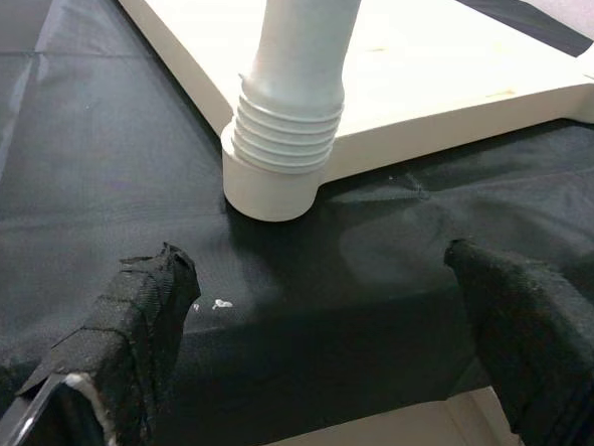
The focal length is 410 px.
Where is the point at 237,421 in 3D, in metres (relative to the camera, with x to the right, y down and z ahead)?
(-0.026, 0.088, 0.182)

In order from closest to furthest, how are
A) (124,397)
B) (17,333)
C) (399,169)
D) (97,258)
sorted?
(124,397), (17,333), (97,258), (399,169)

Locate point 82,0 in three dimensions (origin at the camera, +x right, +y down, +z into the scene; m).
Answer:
(-0.184, -0.191, 0.350)

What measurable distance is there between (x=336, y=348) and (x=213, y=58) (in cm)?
19.0

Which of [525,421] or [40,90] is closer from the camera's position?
[525,421]

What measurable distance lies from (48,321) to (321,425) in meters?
0.139

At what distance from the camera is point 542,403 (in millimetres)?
69

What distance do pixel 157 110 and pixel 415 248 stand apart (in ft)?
0.549

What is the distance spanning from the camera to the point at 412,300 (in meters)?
0.172

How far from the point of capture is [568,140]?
0.945 feet

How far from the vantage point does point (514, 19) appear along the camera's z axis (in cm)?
50.4

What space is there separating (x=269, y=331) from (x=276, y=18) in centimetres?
11.1

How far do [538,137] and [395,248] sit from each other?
17.1 cm

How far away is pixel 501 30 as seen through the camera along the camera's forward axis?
38.5 cm

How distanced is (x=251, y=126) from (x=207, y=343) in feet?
0.277

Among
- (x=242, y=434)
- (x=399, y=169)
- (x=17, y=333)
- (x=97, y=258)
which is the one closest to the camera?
(x=17, y=333)

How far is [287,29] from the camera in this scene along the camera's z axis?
0.135 metres

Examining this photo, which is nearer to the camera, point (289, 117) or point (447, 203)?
point (289, 117)

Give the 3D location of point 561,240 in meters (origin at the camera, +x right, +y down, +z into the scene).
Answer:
(0.132, 0.009, 0.204)

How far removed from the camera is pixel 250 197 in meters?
0.184

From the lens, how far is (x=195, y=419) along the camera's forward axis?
17.1cm

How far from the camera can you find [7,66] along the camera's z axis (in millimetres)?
255

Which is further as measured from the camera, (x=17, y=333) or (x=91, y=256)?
(x=91, y=256)
